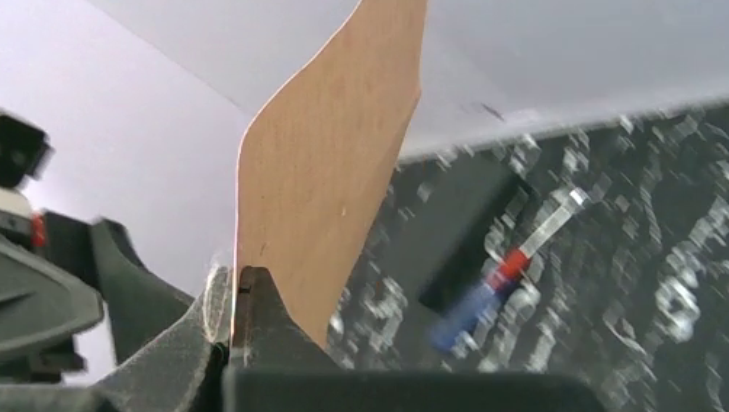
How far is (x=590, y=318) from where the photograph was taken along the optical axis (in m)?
0.520

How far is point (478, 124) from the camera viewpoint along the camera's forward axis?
0.740 metres

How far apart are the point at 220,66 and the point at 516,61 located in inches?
16.61

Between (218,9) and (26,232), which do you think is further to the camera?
(218,9)

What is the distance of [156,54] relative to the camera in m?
0.878

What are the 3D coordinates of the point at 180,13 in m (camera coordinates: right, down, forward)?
(-0.236, -0.247, 0.783)

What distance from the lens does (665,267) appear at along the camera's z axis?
49.7 cm

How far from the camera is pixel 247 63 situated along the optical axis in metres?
0.831

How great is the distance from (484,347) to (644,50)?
282 mm

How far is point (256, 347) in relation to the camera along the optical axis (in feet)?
0.301

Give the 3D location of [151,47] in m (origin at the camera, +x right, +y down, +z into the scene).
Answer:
(-0.308, -0.231, 0.877)

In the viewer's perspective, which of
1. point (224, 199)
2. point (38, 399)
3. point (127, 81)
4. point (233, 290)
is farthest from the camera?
point (224, 199)

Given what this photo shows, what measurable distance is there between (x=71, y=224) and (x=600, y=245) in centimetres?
41.4

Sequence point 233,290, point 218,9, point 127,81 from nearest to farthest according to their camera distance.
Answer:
1. point 233,290
2. point 218,9
3. point 127,81

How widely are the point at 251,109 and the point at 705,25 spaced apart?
612 millimetres

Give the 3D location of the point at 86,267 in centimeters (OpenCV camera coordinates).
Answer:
(-16.6, 3.7, 35.6)

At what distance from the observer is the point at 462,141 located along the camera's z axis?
0.767m

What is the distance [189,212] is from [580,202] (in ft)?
1.756

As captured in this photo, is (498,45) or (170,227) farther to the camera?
(170,227)

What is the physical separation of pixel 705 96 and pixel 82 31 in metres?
0.726

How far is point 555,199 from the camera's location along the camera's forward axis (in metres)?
0.615

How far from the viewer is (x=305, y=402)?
0.033 metres
